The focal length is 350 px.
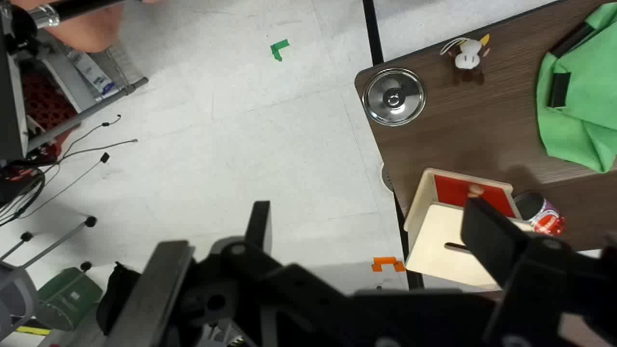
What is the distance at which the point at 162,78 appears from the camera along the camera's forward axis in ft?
4.952

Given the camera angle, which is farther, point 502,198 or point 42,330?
point 42,330

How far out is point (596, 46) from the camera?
45.9 cm

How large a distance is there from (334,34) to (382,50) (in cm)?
18.0

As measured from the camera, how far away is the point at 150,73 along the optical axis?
1.507 metres

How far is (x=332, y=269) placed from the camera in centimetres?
194.4

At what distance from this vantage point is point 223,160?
5.557ft

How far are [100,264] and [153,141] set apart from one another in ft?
4.162

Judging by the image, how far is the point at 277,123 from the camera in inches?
59.86

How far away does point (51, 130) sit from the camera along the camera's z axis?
1.253m

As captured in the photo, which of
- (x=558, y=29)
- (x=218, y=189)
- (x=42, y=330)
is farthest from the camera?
(x=42, y=330)

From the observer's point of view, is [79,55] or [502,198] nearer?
[502,198]

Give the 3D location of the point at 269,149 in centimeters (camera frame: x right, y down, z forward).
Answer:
(-17.8, -11.4, 160.4)

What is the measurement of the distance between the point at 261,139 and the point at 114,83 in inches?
25.05

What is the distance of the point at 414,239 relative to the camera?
596 mm

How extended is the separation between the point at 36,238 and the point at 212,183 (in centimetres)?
162.5

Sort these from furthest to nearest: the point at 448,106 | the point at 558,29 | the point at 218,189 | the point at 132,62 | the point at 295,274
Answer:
the point at 218,189, the point at 132,62, the point at 448,106, the point at 558,29, the point at 295,274

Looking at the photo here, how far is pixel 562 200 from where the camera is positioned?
0.598 meters

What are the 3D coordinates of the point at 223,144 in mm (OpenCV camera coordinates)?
(-396, -139, 1640)

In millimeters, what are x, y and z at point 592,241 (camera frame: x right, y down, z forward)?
(501, 119, 625)

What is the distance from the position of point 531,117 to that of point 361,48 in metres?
0.822

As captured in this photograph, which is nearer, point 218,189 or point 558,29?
point 558,29

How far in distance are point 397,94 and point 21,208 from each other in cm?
255.3
